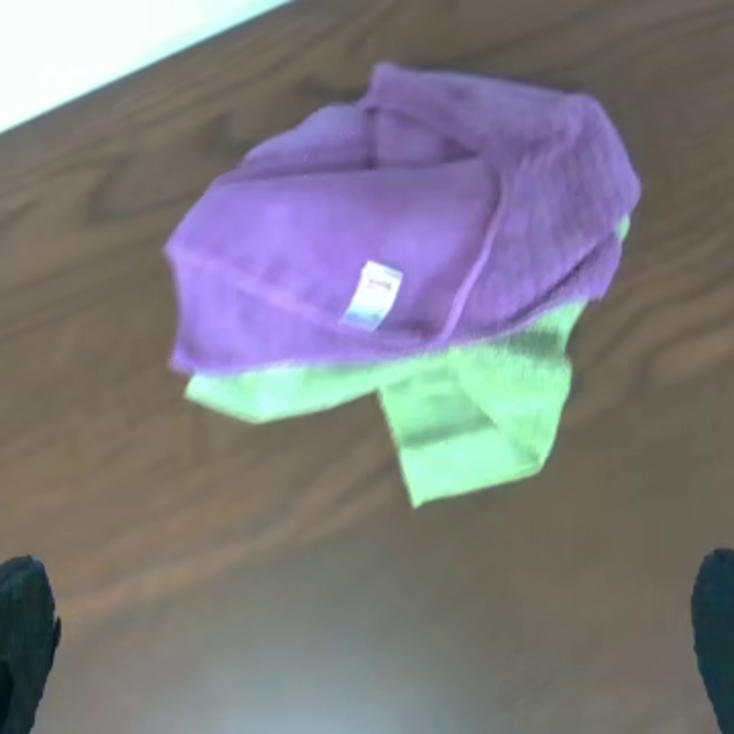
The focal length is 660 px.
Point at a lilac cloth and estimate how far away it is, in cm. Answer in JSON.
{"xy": [459, 180], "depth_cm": 33.8}
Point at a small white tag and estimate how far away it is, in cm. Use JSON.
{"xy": [382, 278], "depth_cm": 35.2}
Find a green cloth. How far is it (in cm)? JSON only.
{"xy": [474, 398], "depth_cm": 36.2}
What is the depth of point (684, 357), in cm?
37.9
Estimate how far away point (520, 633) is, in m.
0.358
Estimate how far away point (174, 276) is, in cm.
40.2
